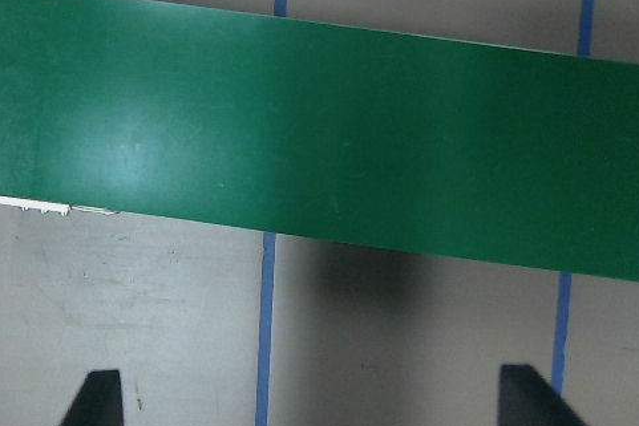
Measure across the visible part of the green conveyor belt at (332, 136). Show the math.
Physical size ≈ 14.8 cm
Endpoints: (319, 237), (347, 27)
Size in the image = √((347 - 319)² + (237 - 27)²) = 212 px
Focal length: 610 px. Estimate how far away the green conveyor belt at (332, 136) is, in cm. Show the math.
Depth = focal length × physical size / size in the image = 610 × 14.8 / 212 = 42.6 cm
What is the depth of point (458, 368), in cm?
50.6
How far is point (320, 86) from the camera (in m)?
0.426
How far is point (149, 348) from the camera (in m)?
0.512
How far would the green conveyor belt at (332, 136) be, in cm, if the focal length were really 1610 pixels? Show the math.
Depth = focal length × physical size / size in the image = 1610 × 14.8 / 212 = 112.4 cm
